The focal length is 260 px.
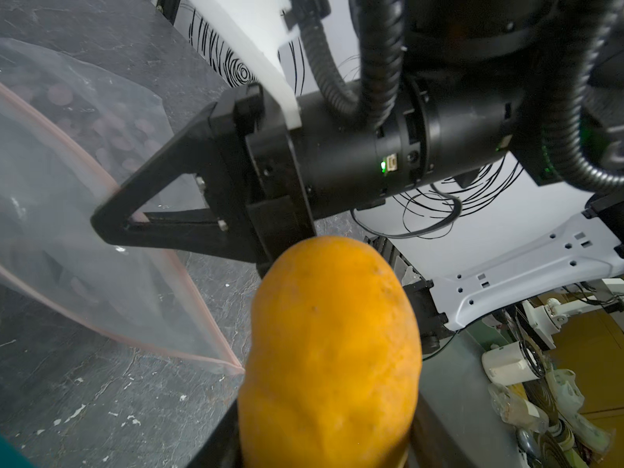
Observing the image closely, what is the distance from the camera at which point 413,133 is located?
0.352 feet

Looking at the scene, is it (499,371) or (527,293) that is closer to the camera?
(527,293)

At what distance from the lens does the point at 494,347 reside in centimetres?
63.9

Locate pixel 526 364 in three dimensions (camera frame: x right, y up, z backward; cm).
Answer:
(47.0, -26.7, -54.5)

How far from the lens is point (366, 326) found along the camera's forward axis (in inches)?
2.67

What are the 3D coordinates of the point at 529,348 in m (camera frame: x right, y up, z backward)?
(0.497, -0.245, -0.567)

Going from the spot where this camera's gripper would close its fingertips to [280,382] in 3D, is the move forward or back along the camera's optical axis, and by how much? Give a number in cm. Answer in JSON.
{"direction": "back", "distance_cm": 2.9}

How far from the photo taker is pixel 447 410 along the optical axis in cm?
6.8

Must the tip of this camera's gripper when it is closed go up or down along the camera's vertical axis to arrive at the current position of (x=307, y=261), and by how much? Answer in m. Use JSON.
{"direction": "up", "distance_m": 0.043}

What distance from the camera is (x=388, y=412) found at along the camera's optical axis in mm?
62

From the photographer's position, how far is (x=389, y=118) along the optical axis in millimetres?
104

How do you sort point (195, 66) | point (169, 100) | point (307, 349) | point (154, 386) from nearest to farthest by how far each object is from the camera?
point (307, 349) → point (154, 386) → point (169, 100) → point (195, 66)

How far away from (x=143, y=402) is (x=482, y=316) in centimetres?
38.4

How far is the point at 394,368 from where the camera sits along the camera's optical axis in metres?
0.066

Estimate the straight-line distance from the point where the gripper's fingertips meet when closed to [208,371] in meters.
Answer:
0.240

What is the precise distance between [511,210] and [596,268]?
1.119ft

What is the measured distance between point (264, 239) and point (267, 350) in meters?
0.048

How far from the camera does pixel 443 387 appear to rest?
0.507 m

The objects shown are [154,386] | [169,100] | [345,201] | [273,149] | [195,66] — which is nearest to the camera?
[273,149]

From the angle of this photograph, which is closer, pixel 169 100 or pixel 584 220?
pixel 584 220

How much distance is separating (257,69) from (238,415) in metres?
0.099

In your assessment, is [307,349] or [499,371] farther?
[499,371]

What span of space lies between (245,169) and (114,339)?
0.245m

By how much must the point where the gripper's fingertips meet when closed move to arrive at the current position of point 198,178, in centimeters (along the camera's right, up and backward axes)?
(-5.1, 7.2, -1.5)

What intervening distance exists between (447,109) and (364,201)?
48 mm

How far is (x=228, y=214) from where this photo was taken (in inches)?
4.63

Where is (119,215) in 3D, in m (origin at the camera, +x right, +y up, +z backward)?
(-0.087, 0.008, -0.124)
